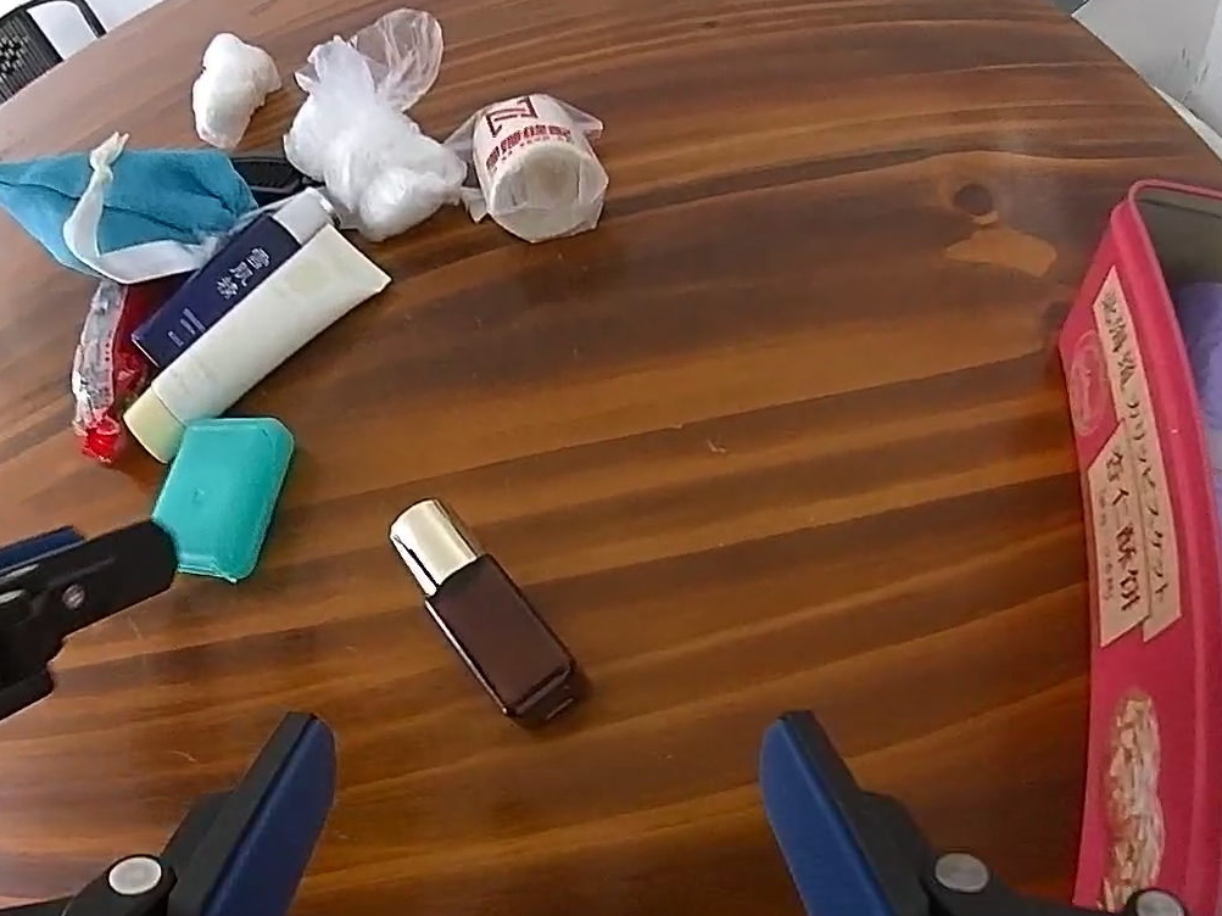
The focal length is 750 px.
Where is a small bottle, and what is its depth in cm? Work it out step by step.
Position in the image: (475, 601)
Endpoints: (448, 639), (516, 585)
Apparent size = √((516 − 448)² + (639 − 585)²) = 87 px
Physical size ≈ 1.9 cm
Depth = focal length × physical size ÷ apparent size = 750 × 1.9 ÷ 87 = 16.4 cm
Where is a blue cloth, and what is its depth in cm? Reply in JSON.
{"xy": [171, 194], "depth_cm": 23.5}
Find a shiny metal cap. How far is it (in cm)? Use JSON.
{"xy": [428, 535], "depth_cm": 17.9}
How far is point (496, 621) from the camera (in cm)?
16.5
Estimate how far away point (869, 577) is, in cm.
16.8
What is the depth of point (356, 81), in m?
0.227
